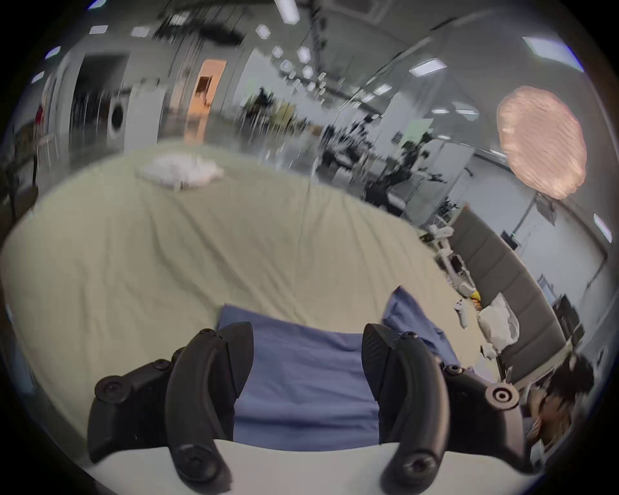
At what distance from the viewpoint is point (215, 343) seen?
71 mm

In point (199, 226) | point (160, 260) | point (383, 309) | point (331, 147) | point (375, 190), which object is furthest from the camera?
point (331, 147)

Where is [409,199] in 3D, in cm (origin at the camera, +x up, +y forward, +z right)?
(99.1, 327.2, 201.3)

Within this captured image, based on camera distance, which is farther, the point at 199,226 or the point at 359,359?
the point at 199,226

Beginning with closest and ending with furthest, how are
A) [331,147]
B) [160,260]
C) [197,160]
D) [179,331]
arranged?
[179,331] → [160,260] → [197,160] → [331,147]

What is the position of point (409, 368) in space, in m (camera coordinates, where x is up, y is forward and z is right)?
(-0.050, 0.058, 0.041)

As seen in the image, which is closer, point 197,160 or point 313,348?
point 313,348

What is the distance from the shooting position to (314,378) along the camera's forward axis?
0.213m

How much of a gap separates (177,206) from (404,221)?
1140 mm

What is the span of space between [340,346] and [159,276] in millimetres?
312

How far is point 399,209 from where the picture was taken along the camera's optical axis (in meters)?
2.576

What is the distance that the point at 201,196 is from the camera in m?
0.403

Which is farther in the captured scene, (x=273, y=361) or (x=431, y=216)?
(x=431, y=216)

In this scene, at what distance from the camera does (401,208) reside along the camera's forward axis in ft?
8.462

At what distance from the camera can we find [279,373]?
0.202 metres

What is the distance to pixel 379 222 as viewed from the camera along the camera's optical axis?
0.809 metres

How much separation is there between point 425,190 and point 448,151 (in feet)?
2.898

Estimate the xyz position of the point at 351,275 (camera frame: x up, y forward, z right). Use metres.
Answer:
(-0.065, 0.425, 0.099)

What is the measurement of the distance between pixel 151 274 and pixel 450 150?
3872 millimetres

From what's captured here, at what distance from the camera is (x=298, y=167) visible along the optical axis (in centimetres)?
270.5

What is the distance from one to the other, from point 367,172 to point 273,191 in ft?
12.806

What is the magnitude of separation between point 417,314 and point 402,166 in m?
2.658

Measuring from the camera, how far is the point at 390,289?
45.3 centimetres
